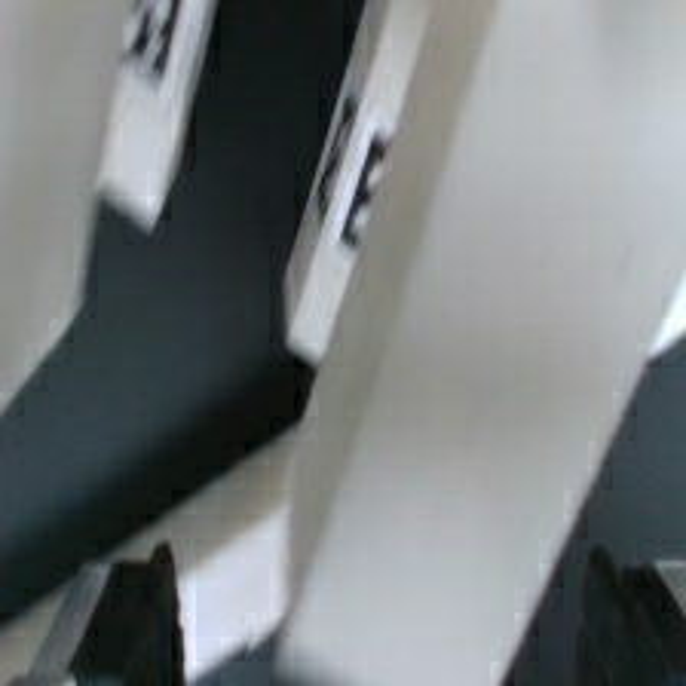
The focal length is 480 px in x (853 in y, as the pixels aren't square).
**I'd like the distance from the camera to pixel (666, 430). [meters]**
0.186 m

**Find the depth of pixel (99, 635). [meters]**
0.068 m

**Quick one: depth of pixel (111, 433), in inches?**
6.6 in

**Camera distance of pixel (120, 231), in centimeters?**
15.3 cm

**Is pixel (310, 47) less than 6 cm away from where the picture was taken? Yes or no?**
no

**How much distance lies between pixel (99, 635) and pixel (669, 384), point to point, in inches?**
7.6 in

